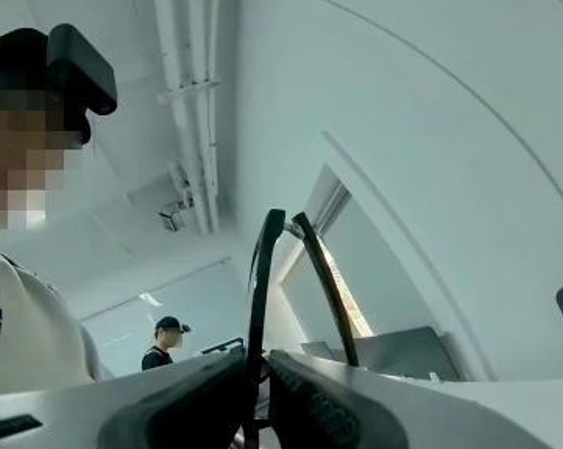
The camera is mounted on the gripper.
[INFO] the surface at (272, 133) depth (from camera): 142.7 centimeters
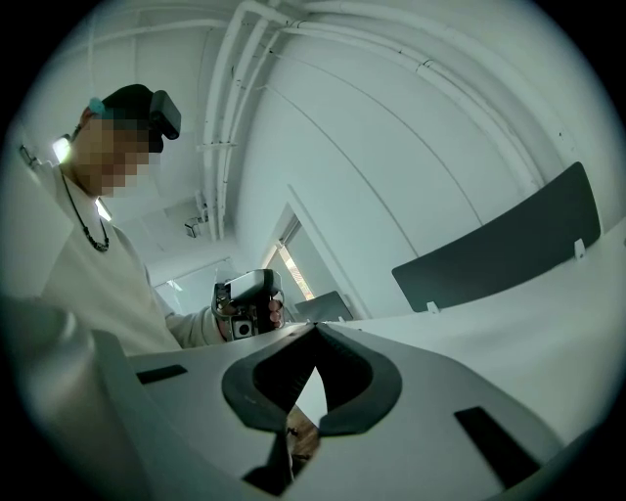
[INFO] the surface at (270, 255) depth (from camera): 205.8 centimeters
